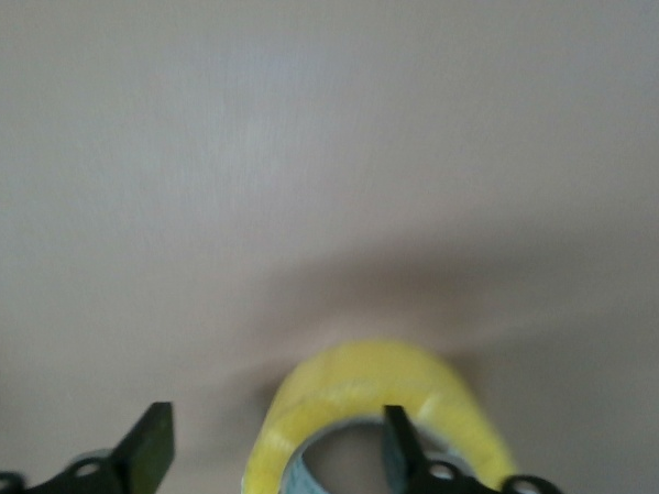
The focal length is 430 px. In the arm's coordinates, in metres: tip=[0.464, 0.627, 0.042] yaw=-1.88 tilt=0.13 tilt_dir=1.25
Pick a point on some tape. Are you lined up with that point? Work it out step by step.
Tape: pixel (340, 387)
Where the gripper would land: (285, 409)
Offset right in the image: about 0.022 m
Offset up in the image: about 0.011 m
Image right, in the arm's axes = (cos(yaw), sin(yaw)) = (cos(-1.88), sin(-1.88)) = (-0.304, -0.953)
Image up, in the arm's axes = (-sin(yaw), cos(yaw)) = (0.953, -0.304)
Move = offset right * image right + offset up * image up = 0.022 * (-0.304, -0.953) + 0.011 * (0.953, -0.304) = (0.004, -0.024) m
Target = tip + move = (0.464, 0.627) + (0.004, -0.024) = (0.468, 0.603) m
Distance to move = sqrt(0.004^2 + (-0.024)^2) = 0.024 m
Lined up (within 0.02 m)? 0.024 >= 0.02, so no
